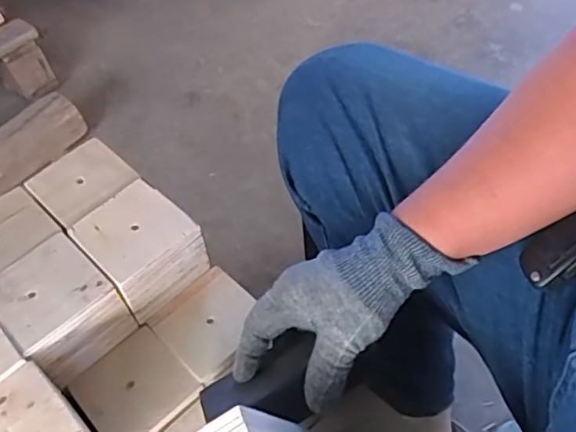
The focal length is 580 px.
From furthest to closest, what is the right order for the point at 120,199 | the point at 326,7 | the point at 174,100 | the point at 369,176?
the point at 326,7 → the point at 174,100 → the point at 120,199 → the point at 369,176

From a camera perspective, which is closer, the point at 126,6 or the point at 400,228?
the point at 400,228

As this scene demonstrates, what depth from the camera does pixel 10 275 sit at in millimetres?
515

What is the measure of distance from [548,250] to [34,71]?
3.674 ft

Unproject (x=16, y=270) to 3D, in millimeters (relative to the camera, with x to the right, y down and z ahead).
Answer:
(-247, 50, 518)

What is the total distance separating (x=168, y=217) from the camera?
1.782ft

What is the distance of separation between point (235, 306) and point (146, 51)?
3.097 ft

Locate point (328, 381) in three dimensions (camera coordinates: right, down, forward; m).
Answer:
(0.029, 0.119, 0.415)

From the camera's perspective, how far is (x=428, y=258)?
1.360 ft

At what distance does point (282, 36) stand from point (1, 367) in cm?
103.6

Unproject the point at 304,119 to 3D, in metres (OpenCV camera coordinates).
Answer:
(0.016, -0.093, 0.558)

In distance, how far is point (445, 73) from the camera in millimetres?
522

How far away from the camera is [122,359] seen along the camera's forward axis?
0.539 metres

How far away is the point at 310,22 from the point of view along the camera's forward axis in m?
1.364

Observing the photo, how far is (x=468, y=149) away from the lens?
43.1 cm

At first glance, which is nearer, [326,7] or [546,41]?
[546,41]

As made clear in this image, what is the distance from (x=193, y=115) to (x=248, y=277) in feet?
1.387

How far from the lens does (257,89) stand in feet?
3.995

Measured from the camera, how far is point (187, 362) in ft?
1.737

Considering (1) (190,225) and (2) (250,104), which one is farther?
(2) (250,104)

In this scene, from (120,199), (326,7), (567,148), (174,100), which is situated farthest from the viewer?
(326,7)

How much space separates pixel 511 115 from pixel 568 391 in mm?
187

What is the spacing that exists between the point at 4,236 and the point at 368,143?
0.355m
